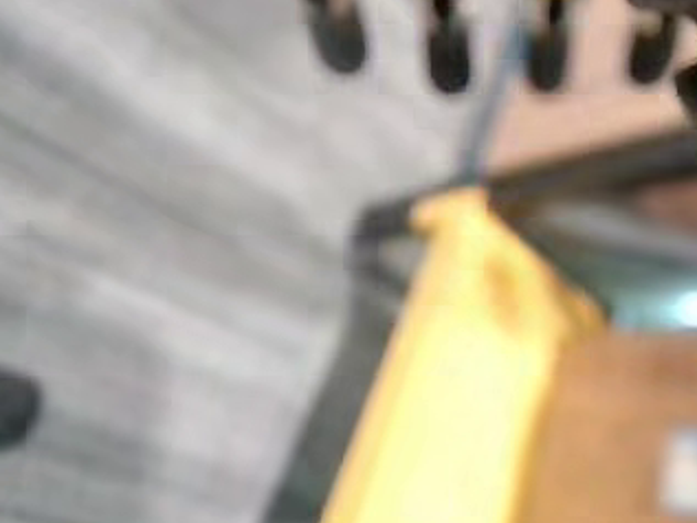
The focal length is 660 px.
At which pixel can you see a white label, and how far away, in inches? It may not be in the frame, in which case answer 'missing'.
(691, 473), 18.6 inches

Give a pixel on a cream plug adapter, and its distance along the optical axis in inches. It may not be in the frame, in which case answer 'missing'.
missing

